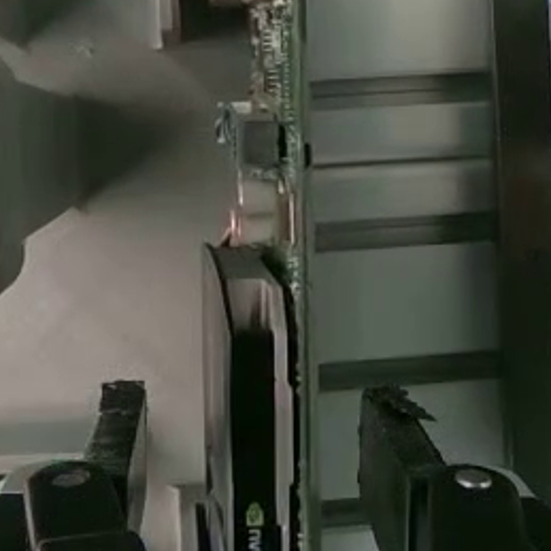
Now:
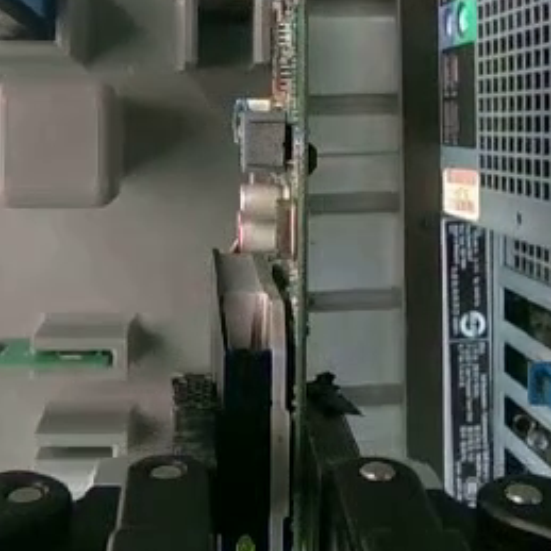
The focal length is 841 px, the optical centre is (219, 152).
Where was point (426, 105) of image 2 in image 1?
[534, 86]
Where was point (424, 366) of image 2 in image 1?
[540, 465]
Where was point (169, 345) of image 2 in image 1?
[161, 449]
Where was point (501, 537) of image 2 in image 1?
on the gripper
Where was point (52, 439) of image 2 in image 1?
out of view
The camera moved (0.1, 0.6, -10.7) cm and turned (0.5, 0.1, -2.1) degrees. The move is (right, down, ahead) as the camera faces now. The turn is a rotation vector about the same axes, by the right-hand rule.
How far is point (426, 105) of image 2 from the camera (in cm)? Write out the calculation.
Same point in image 1: (534, 86)
Lens distortion: small
Without the rotation = (534, 86) rotated by (-0.5, -0.1, 2.1) degrees = (534, 105)
Disparity in x = 534 - 426 = 108 px
Pixels from centre = 534 - 219 = 315 px
Depth = (focal length * move right - pixels from centre * move ahead) / disparity = (841 * 0.1 - 315 * (-10.7)) / 108 = (84.1 - (-3370.5)) / 108 = 3454.6 / 108 = 32.0 cm
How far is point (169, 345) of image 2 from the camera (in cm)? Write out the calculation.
Same point in image 1: (161, 449)
Lens distortion: small
Without the rotation = (161, 449) rotated by (-0.5, -0.1, 2.1) degrees = (148, 455)
Disparity in y = 455 - 345 = 110 px
Pixels from centre = 455 - 152 = 303 px
Depth = (focal length * move down - pixels from centre * move ahead) / disparity = (841 * 0.6 - 303 * (-10.7)) / 110 = (504.6 - (-3242.1)) / 110 = 3746.7 / 110 = 34.1 cm
